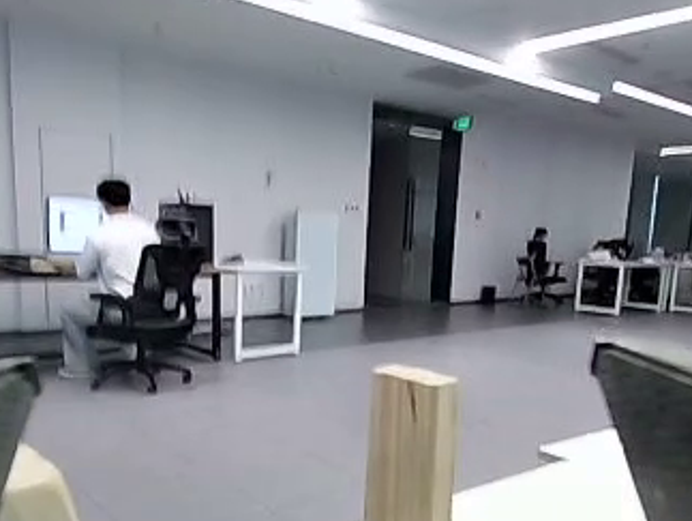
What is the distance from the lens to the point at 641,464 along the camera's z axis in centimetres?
8.6

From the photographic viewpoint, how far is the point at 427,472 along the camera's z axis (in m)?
0.203

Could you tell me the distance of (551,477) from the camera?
2.502ft

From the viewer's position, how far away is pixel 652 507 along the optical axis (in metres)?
0.083

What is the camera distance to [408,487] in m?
0.207
